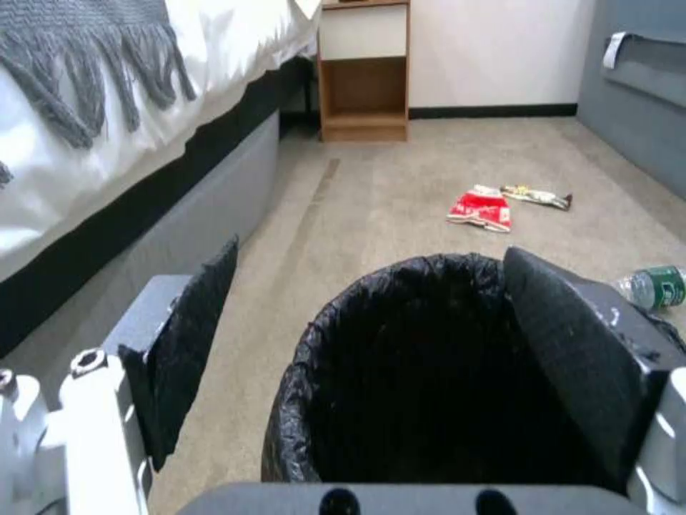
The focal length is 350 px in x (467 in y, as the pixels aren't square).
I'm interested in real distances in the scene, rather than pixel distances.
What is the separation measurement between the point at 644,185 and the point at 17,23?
1.48m

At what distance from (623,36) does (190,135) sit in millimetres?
1506

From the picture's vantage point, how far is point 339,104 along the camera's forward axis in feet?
5.96

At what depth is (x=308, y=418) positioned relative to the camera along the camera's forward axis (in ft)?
0.75

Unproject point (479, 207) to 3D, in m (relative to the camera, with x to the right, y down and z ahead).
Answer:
(0.392, -0.105, 0.994)

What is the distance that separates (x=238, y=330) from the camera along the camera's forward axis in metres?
0.72

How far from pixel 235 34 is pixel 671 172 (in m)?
1.26

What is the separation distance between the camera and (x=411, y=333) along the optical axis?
0.33 m

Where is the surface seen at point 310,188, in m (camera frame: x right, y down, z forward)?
(-0.113, -0.181, 1.241)

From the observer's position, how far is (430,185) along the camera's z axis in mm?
1191

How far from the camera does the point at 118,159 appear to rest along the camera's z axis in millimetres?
443

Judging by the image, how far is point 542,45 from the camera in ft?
5.33

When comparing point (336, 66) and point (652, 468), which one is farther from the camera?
point (336, 66)

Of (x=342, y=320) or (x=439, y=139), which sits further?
(x=439, y=139)

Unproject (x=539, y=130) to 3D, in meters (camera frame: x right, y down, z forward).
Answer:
(0.895, -0.428, 1.573)

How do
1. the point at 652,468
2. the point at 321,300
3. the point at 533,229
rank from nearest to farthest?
1. the point at 652,468
2. the point at 321,300
3. the point at 533,229

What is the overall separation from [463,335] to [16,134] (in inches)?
17.54

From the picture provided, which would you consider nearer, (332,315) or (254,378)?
(332,315)

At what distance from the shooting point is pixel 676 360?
0.253 ft

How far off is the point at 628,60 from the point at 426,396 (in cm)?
143.1

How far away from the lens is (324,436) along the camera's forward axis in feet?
0.86

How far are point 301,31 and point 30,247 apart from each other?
107.8 centimetres

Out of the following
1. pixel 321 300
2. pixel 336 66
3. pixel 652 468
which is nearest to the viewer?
pixel 652 468
